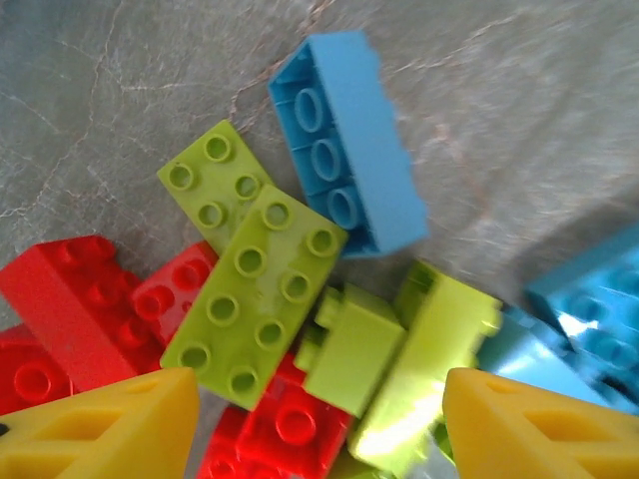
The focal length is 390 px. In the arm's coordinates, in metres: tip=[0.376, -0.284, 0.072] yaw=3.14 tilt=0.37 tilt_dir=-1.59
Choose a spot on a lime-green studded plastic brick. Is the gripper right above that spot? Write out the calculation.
Lime-green studded plastic brick: pixel (256, 298)
Where the gripper would land: (320, 347)
Error right in the picture ≈ -0.019 m
Error up in the picture ≈ 0.015 m
Picture right, in the arm's axes = (cos(yaw), sin(yaw)) = (cos(3.14), sin(3.14)) = (-1.000, 0.002)
Picture up, in the arm's axes = (-sin(yaw), cos(yaw)) = (-0.002, -1.000)
Move = error right × picture right + error up × picture up = -0.019 × (-1.000, 0.002) + 0.015 × (-0.002, -1.000) = (0.019, -0.015) m
Goal = tip + move = (0.376, -0.284) + (0.019, -0.015) = (0.395, -0.299) m
Distance to move = √(0.019² + (-0.015)²) = 0.024 m
Lined up (within 0.02 m)? 0.024 ≥ 0.02, so no
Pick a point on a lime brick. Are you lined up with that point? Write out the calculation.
Lime brick: pixel (428, 348)
Where the gripper would land: (320, 347)
Error right in the picture ≈ 0.033 m
Error up in the picture ≈ -0.001 m
Picture right, in the arm's axes = (cos(yaw), sin(yaw)) = (cos(3.14), sin(3.14)) = (-1.000, 0.002)
Picture up, in the arm's axes = (-sin(yaw), cos(yaw)) = (-0.002, -1.000)
Move = error right × picture right + error up × picture up = 0.033 × (-1.000, 0.002) + (-0.001) × (-0.002, -1.000) = (-0.033, 0.001) m
Goal = tip + move = (0.376, -0.284) + (-0.033, 0.001) = (0.343, -0.283) m
Distance to move = √((-0.033)² + 0.001²) = 0.033 m
Lined up (within 0.02 m)? 0.033 ≥ 0.02, so no
